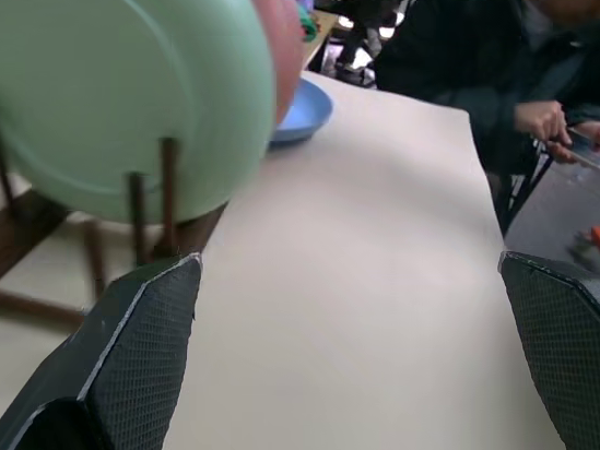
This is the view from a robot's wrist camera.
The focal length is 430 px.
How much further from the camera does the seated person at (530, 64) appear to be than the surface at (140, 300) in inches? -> 31.0
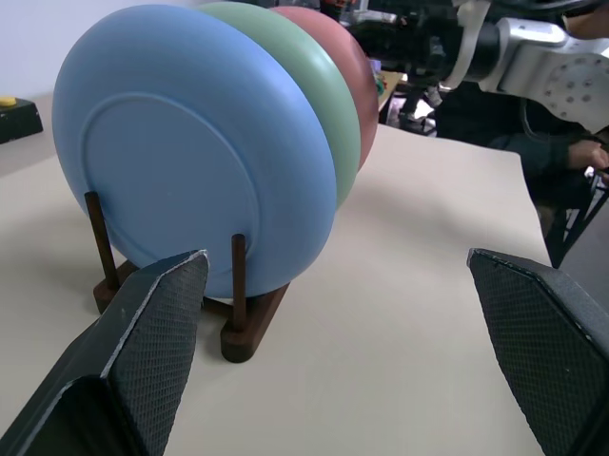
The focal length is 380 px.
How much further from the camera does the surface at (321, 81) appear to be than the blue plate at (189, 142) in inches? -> 1.6
